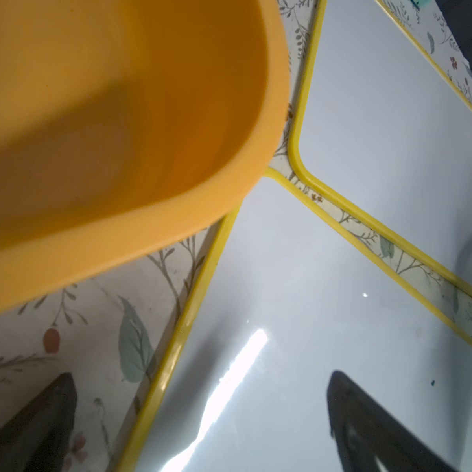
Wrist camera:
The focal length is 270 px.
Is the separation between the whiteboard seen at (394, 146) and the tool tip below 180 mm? No
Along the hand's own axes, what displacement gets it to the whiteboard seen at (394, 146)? Right 167 mm / up 50 mm / forward 171 mm
